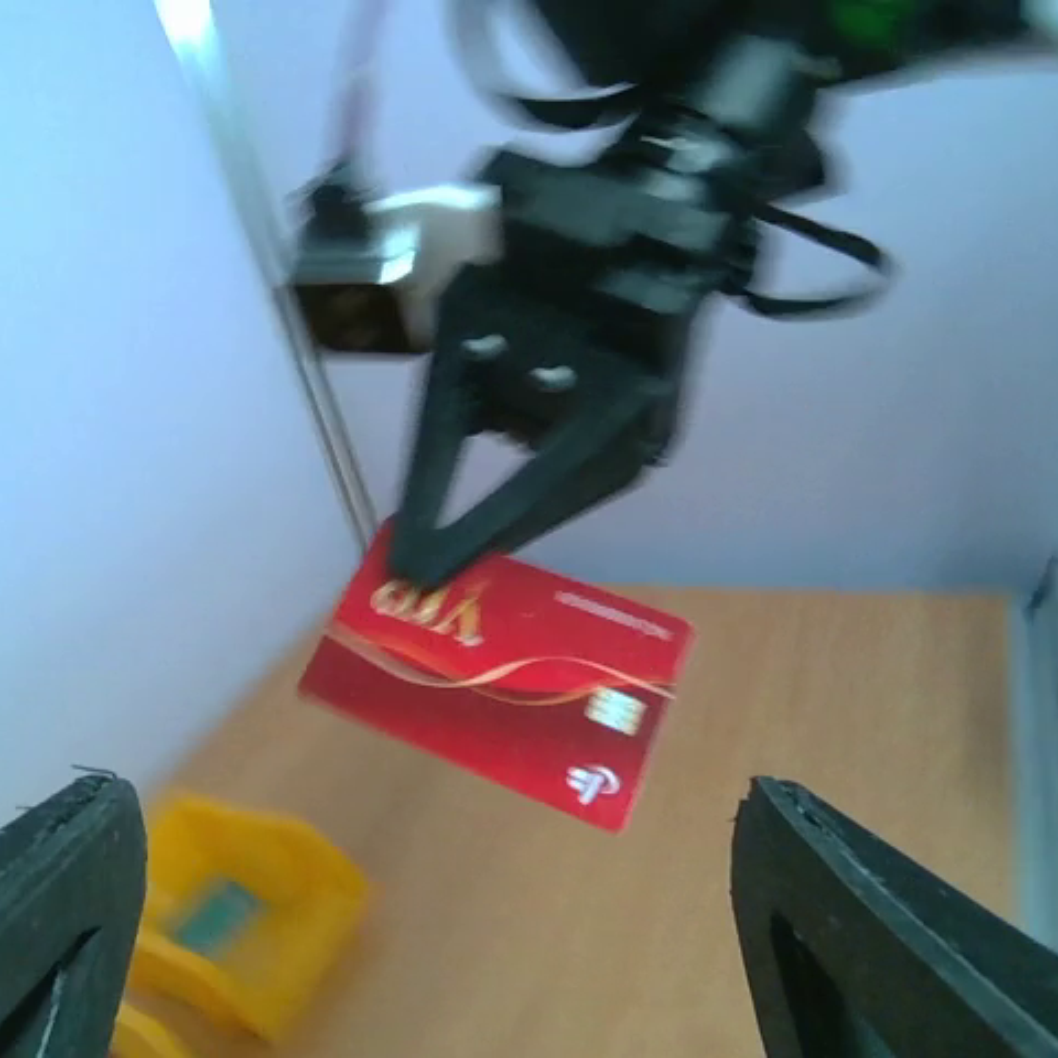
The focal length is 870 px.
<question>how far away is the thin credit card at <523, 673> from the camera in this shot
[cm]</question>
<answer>21 centimeters</answer>
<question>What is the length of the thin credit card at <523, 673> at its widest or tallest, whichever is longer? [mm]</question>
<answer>85 millimeters</answer>
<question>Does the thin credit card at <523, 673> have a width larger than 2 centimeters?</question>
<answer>Yes</answer>
